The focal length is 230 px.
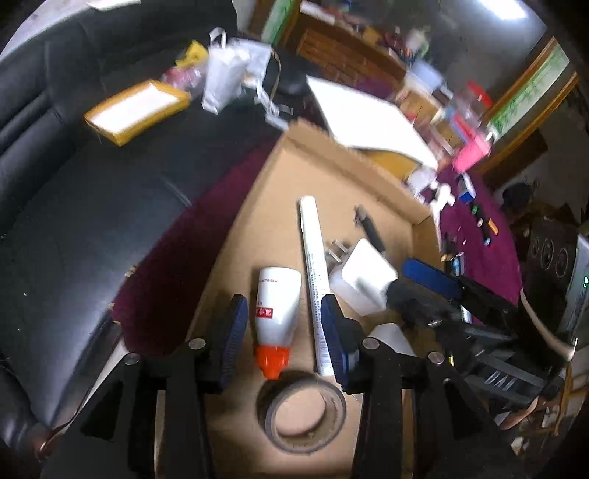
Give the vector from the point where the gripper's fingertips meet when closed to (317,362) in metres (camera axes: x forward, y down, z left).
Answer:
(0.015, 0.051, -0.024)

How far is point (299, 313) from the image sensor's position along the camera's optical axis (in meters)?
0.163

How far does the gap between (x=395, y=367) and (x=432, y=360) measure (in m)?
0.017

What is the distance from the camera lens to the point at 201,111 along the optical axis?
2.194ft

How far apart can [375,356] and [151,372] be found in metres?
0.083

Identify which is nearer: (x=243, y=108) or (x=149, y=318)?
(x=149, y=318)

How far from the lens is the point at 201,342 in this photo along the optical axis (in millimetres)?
79

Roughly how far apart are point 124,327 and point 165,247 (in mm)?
68

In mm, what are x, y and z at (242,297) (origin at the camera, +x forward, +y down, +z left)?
(117, 30, 22)

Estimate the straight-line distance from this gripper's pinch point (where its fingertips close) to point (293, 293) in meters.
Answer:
0.010

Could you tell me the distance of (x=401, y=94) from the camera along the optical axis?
0.330m

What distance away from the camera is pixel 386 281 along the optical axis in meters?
0.176

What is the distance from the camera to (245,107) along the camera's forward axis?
0.756 m

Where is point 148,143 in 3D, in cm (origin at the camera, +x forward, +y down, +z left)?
(53.8, -29.2, 39.8)

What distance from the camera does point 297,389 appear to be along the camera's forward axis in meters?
0.121

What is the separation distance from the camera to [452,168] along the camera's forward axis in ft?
1.588

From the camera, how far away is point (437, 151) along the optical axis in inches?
12.20

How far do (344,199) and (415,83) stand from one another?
1.144ft

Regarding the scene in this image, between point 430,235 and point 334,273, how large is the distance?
0.157m

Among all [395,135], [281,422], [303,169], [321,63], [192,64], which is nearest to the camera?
[281,422]

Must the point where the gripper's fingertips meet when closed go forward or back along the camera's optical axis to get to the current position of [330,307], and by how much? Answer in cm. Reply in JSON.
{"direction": "back", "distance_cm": 2.2}

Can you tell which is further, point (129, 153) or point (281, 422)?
point (129, 153)

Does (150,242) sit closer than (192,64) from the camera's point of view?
Yes

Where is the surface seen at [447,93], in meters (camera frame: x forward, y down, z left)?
(0.803, -0.828, -0.910)

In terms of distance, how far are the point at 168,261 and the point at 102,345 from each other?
465mm

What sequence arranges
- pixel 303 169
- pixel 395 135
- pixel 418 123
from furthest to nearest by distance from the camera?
pixel 418 123
pixel 395 135
pixel 303 169

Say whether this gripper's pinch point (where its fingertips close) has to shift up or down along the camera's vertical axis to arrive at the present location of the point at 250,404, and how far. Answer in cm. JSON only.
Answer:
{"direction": "down", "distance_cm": 7.3}
